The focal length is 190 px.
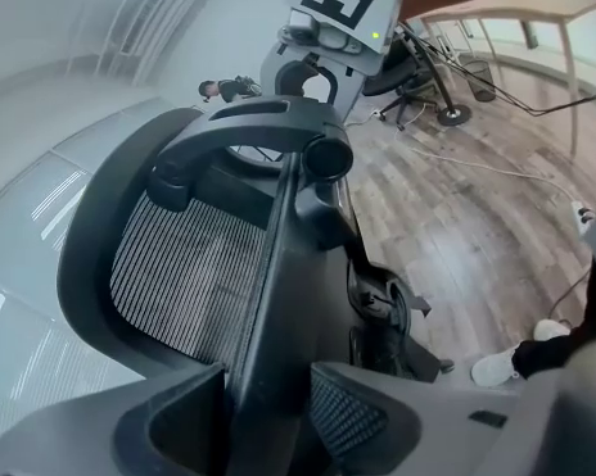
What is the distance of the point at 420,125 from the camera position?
141.1cm

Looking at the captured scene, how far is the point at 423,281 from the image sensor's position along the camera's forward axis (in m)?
0.89

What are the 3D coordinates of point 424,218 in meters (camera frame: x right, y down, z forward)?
(0.723, -0.124, 1.052)

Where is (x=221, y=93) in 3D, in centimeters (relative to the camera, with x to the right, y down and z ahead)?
(-86.6, -185.7, 205.3)

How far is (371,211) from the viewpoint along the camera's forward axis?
137.5cm

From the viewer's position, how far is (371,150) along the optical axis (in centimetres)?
171.3

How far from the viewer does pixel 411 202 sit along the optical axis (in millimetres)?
1169

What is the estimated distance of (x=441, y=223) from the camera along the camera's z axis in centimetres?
96.2

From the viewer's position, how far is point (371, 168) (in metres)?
1.60

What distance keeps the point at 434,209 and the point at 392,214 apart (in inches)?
10.38

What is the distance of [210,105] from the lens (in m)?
2.48

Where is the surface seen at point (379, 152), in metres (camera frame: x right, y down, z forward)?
(0.714, -0.749, 1.629)

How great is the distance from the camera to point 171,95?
7.550 ft
